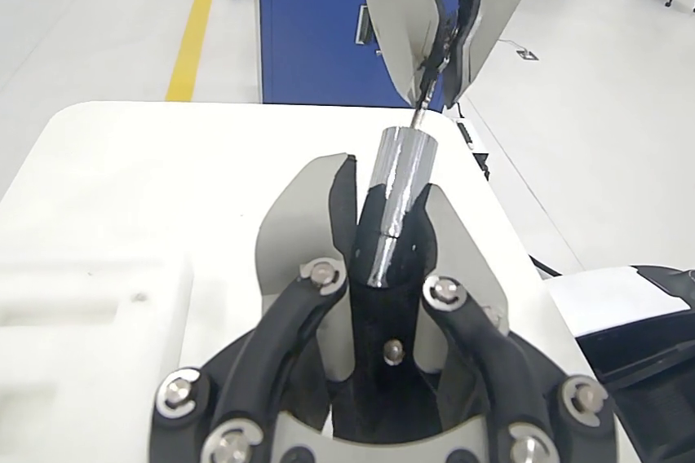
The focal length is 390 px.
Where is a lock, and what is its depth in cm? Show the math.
Location: (391, 219)
Edge pixels: (374, 286), (413, 126)
Size in the image = √((413 − 374)² + (286 − 126)²) = 165 px
Real size ≈ 4.9 cm
Distance from the camera = focal length × real size ÷ size in the image = 390 × 4.9 ÷ 165 = 11.6 cm
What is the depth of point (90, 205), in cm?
42.7
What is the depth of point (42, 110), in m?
1.414
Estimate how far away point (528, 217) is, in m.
1.537
